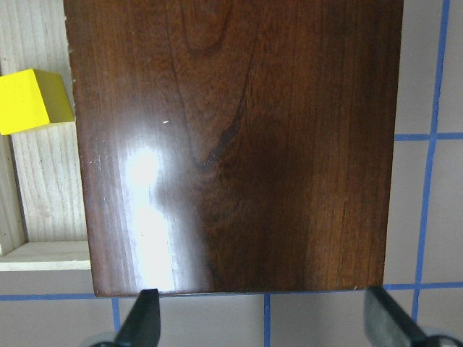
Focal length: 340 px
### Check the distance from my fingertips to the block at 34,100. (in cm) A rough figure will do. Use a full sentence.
From the end effector fingertips to the block at 34,100 it is 27 cm.

